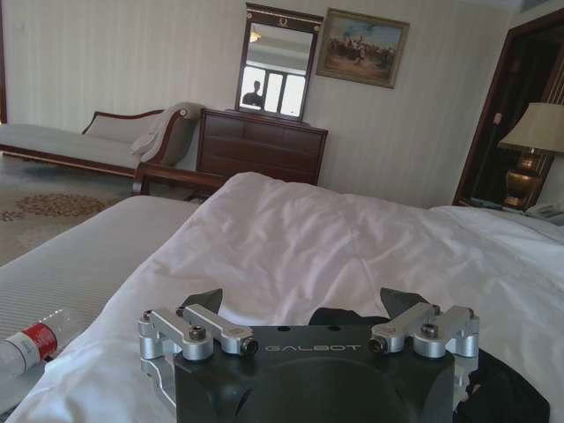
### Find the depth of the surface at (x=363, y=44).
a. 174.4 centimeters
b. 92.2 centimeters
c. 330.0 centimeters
c.

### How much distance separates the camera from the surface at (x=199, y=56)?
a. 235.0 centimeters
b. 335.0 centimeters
b.

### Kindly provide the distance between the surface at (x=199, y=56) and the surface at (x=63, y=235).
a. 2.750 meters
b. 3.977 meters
a.

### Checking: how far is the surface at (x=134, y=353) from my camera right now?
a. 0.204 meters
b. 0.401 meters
b.

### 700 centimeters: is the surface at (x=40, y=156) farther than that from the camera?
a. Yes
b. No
b.

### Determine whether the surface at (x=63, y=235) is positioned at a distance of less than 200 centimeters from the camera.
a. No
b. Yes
b.

